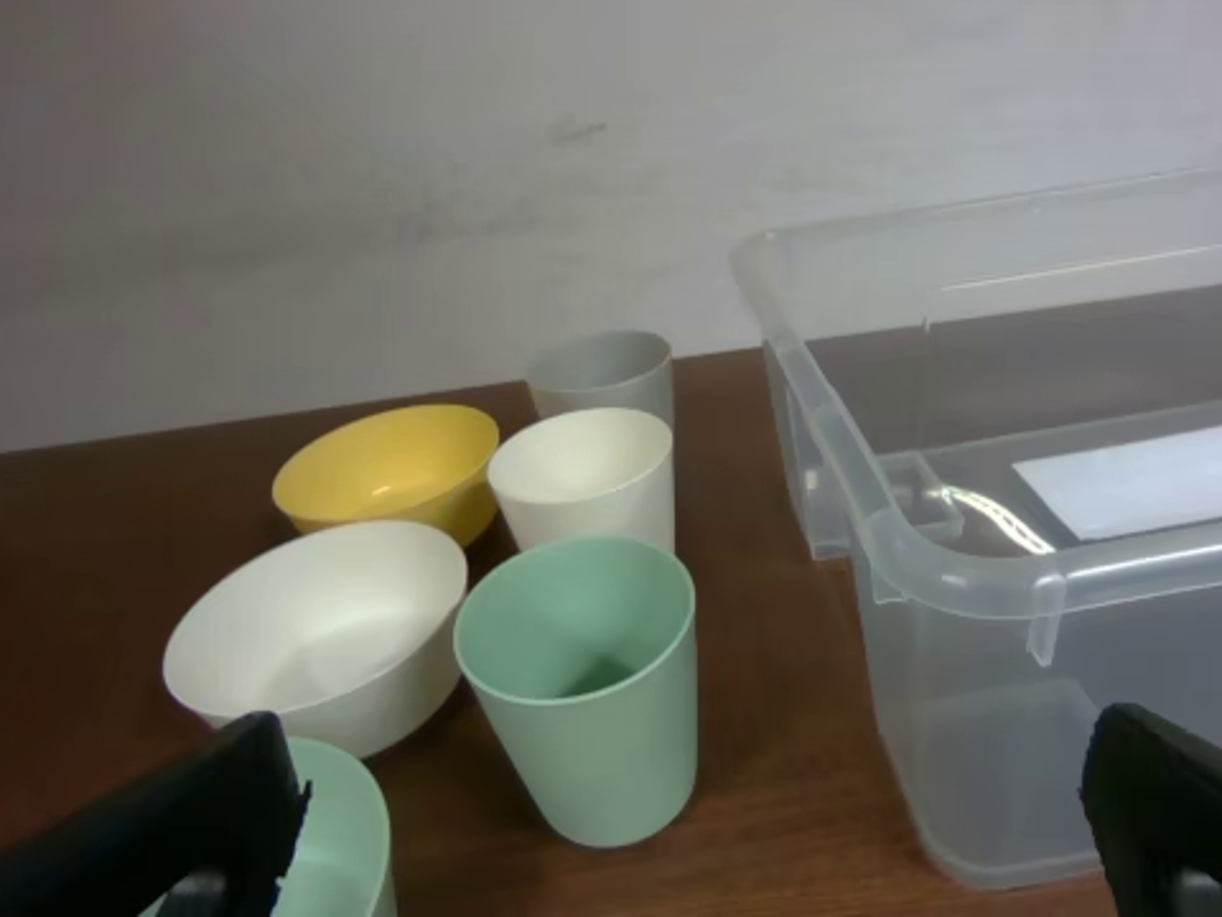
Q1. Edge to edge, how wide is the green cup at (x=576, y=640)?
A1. 0.063m

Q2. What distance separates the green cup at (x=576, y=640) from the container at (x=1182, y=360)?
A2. 0.358m

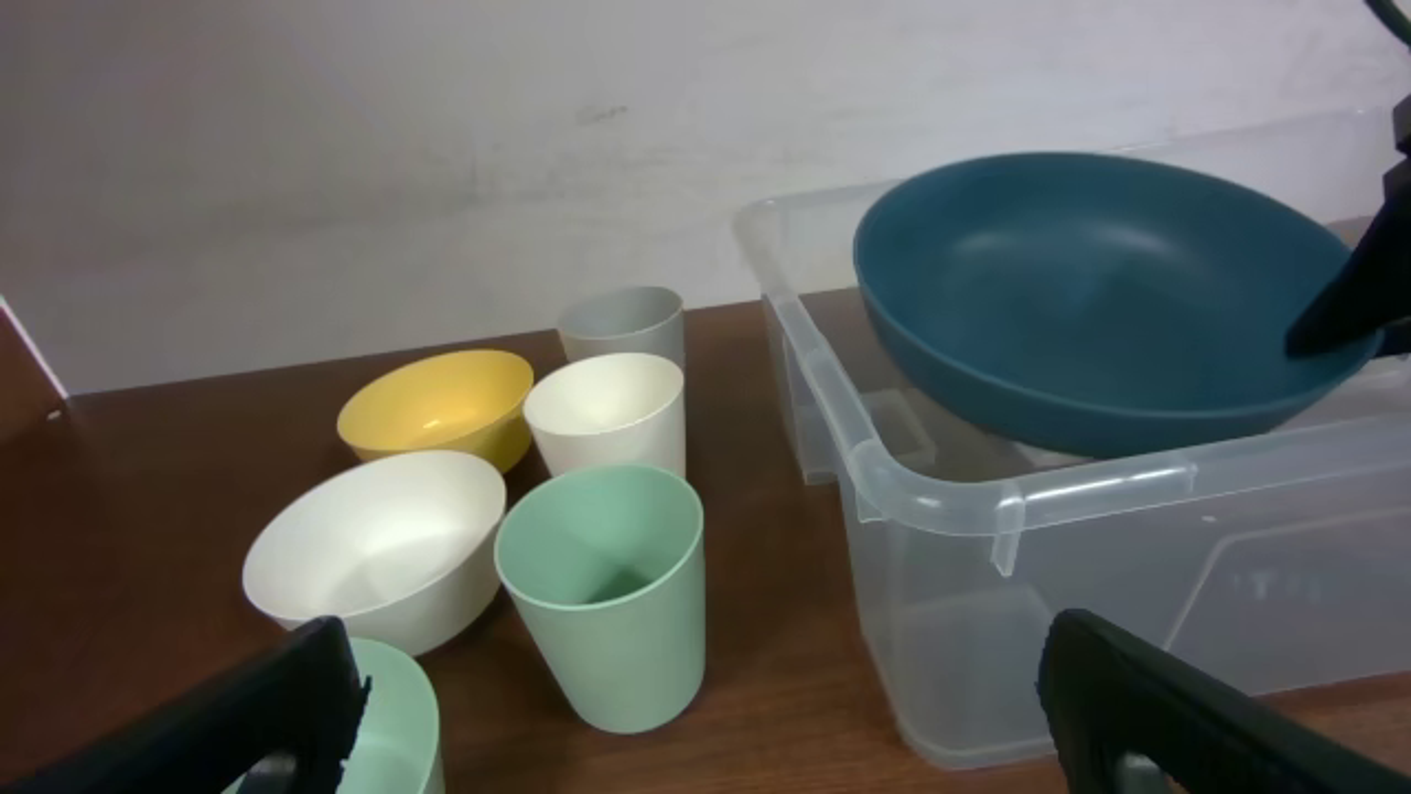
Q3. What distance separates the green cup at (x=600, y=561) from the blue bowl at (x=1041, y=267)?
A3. 0.245m

